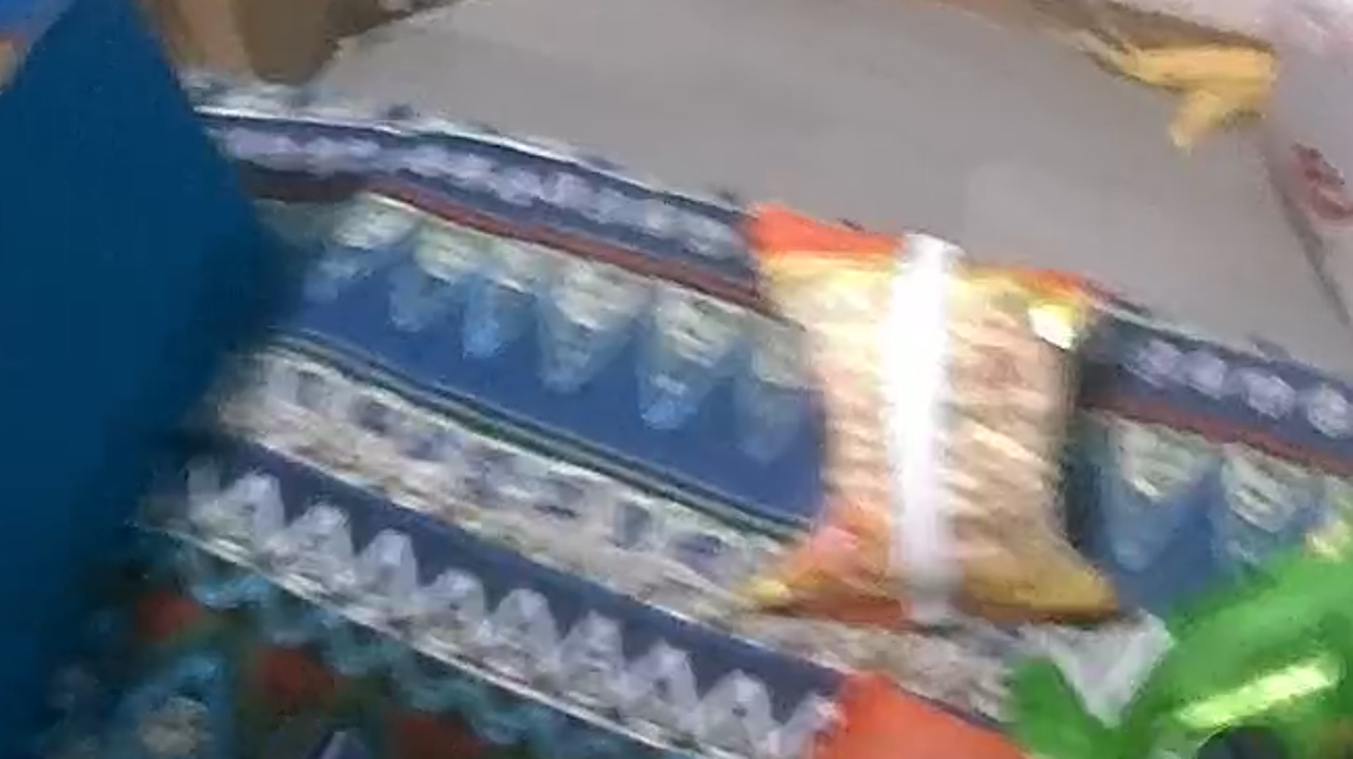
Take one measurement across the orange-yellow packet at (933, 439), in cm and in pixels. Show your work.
Physical span ≈ 8.0 cm
Opposite edges: (931, 237), (936, 619)
Span in pixels = sqrt((936 - 931)^2 + (619 - 237)^2) = 382 px
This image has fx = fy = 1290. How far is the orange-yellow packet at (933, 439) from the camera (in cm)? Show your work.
Distance from the camera = focal length * physical span / span in pixels = 1290 * 8.0 / 382 = 27.0 cm
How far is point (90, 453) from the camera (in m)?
0.27
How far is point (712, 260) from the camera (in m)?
0.32
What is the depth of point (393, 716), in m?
0.27
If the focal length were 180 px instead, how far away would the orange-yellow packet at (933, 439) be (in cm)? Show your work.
Distance from the camera = focal length * physical span / span in pixels = 180 * 8.0 / 382 = 3.8 cm
